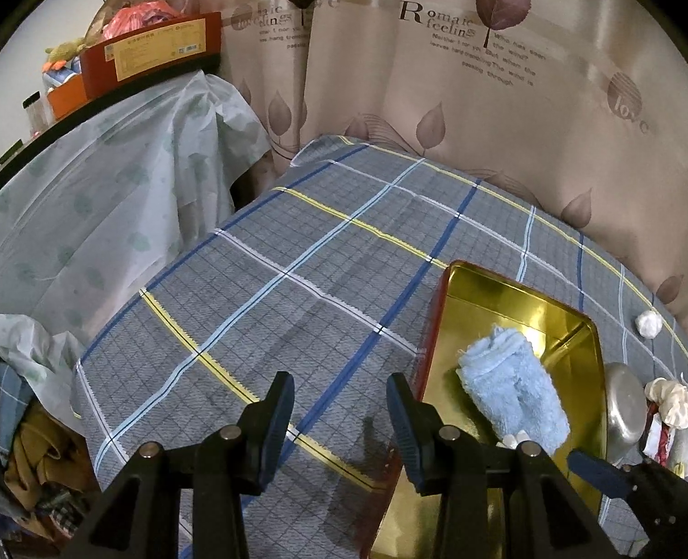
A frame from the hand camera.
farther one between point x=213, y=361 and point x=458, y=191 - point x=458, y=191
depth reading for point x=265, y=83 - 40.2cm
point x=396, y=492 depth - 14.4cm
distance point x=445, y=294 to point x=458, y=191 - 25.9cm
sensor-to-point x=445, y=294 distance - 19.8cm
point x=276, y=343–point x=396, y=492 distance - 14.4cm
